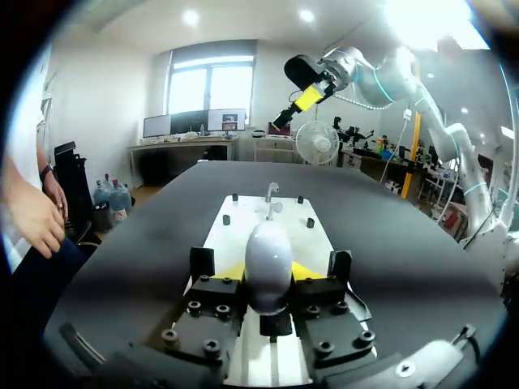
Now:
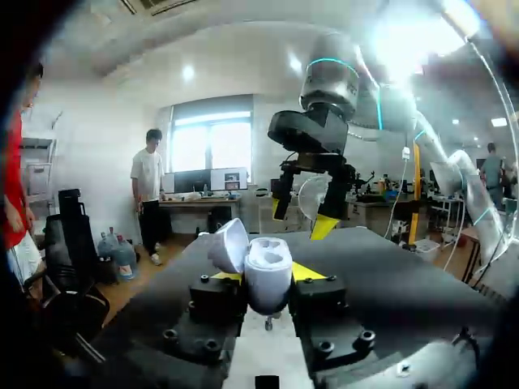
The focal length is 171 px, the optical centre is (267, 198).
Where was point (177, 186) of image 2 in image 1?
[173, 127]
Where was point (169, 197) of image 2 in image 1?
[165, 138]
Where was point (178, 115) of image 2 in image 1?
[178, 58]
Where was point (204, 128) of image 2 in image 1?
[204, 70]
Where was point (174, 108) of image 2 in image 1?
[174, 52]
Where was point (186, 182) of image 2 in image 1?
[182, 123]
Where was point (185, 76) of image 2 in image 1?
[186, 22]
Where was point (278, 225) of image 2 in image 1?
[273, 167]
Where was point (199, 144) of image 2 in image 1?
[197, 86]
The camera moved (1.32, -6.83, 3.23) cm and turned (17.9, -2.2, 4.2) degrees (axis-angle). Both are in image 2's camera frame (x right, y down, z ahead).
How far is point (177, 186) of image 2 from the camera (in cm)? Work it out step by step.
Match in image 1: (173, 127)
Lens distortion: too large to triangulate
Estimated depth ≈ 244.5 cm
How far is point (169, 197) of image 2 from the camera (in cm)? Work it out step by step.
Match in image 1: (165, 138)
Lens distortion: too large to triangulate
Estimated depth ≈ 236.9 cm
